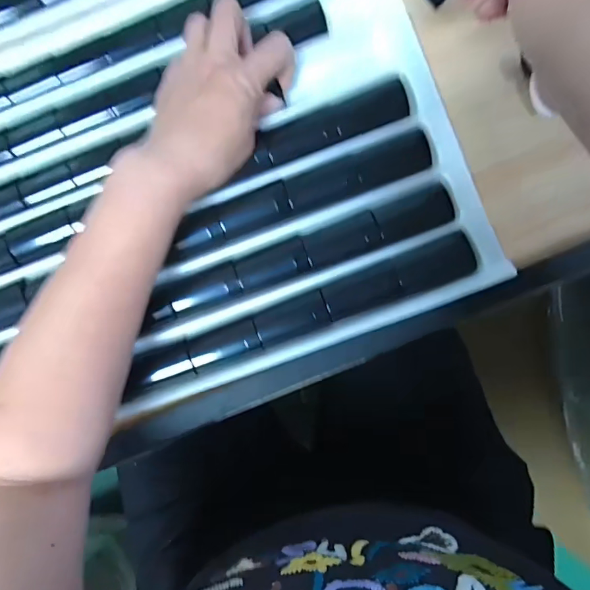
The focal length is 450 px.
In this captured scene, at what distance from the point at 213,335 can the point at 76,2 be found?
31.7 cm

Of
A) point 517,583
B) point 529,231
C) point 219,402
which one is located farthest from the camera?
point 529,231

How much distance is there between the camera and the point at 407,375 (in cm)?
50.4

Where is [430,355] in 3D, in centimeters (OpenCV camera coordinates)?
(14.1, 6.9, 49.5)

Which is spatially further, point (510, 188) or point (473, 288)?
point (510, 188)

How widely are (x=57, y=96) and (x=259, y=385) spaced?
30.1cm

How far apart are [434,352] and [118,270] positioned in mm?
343

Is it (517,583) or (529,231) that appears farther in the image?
(529,231)

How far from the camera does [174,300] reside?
1.185 feet

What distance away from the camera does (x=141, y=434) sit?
0.320 metres

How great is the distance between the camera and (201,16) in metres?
0.355

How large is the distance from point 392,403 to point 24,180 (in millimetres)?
423

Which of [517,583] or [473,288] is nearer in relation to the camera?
[517,583]

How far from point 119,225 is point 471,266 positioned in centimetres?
25.8

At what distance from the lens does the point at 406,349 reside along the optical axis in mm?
509

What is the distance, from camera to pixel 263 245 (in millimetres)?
375

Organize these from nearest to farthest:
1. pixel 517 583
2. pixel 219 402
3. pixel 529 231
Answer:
pixel 517 583 < pixel 219 402 < pixel 529 231

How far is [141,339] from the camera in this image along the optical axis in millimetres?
351

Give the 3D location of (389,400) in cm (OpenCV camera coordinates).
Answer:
(10.3, 12.2, 50.8)

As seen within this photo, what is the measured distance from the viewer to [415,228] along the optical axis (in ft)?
1.236

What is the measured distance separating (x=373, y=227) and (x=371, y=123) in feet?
0.281

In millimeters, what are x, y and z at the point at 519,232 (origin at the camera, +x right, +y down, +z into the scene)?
(173, -44, 388)

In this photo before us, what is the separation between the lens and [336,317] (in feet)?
1.183
